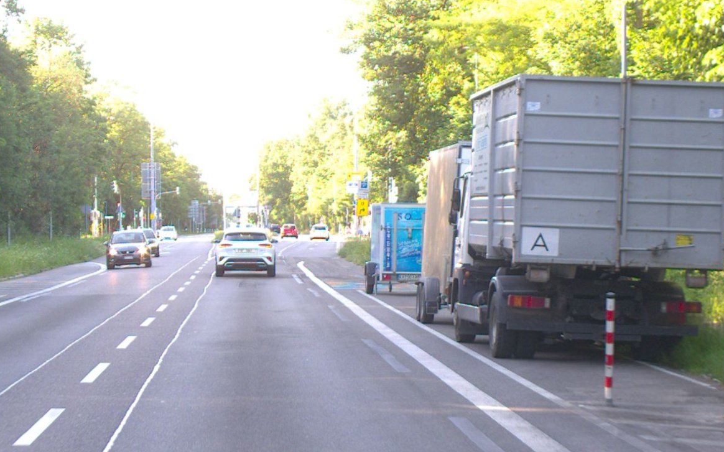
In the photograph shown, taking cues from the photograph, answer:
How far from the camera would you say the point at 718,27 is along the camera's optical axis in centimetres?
3927

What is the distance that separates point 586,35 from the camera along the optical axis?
218 feet

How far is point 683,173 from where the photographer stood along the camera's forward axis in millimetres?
23383

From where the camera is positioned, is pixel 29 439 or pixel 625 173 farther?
pixel 625 173

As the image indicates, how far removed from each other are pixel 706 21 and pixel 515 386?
866 inches

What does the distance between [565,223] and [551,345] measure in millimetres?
1952

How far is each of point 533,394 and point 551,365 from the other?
4278 millimetres

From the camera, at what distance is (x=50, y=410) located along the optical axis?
17.5 meters

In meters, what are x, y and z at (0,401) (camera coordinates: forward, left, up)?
(18.25, 3.12, -1.51)

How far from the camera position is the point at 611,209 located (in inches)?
919

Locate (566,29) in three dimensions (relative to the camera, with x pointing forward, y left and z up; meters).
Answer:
(66.74, -6.36, 6.08)

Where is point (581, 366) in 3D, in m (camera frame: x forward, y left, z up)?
(23.58, -2.42, -1.54)

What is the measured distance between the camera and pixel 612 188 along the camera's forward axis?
2332 cm

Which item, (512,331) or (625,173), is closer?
(625,173)

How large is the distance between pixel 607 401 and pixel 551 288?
607 cm

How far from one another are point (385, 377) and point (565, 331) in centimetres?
445

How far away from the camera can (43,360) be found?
24.1 metres

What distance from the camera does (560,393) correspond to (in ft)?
64.8

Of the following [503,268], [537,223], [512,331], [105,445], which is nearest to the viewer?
[105,445]

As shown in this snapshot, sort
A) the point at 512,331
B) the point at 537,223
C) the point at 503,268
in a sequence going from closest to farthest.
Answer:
the point at 537,223, the point at 512,331, the point at 503,268

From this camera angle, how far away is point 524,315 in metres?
23.9

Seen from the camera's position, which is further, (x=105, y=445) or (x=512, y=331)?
(x=512, y=331)

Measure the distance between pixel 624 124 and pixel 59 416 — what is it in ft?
28.9
